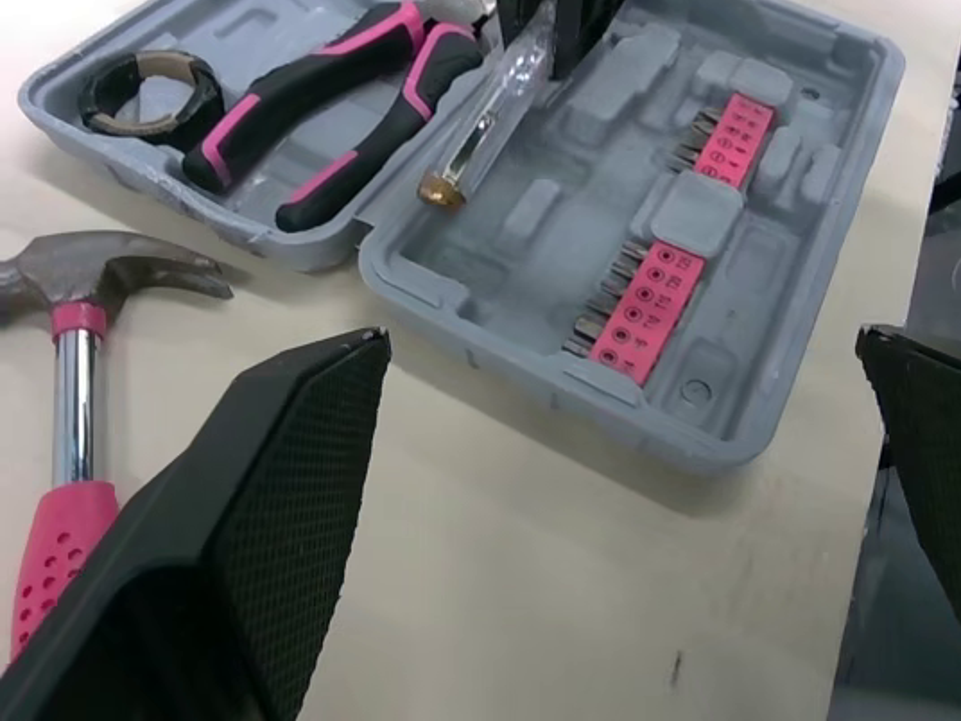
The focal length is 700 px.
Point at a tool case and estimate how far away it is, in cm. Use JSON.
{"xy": [495, 277], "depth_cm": 20.0}
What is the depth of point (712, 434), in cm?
18.1
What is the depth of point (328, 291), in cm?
20.4
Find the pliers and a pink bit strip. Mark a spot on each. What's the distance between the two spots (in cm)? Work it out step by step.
Pliers: pixel (436, 29), depth ~ 24.9 cm
Pink bit strip: pixel (639, 327), depth ~ 18.7 cm
Offset across the image ~ 12.2 cm
Depth offset = 24.9 - 18.7 = 6.2 cm
Straight-line distance = sqrt(offset across the image**2 + depth offset**2) = sqrt(12.2**2 + 6.2**2) = 13.7 cm
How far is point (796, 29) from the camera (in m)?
0.273
